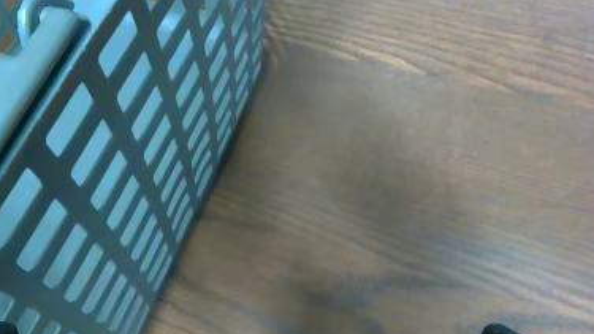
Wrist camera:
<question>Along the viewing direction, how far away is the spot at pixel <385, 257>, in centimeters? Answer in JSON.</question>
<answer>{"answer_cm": 38.8}</answer>
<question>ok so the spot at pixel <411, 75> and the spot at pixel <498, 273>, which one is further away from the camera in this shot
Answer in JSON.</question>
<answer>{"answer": "spot at pixel <411, 75>"}</answer>
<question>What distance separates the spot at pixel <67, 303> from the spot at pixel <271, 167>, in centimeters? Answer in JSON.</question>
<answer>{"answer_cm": 24.0}</answer>
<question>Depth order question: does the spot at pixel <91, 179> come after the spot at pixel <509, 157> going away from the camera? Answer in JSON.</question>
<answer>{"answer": false}</answer>
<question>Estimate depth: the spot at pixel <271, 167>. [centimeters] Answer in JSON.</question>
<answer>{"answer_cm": 42.7}</answer>
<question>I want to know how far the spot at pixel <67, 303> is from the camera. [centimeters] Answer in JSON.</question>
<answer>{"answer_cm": 20.7}</answer>
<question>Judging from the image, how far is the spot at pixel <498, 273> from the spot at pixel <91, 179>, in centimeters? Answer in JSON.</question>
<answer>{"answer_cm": 29.9}</answer>
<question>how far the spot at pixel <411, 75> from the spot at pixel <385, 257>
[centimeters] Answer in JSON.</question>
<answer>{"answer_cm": 17.4}</answer>
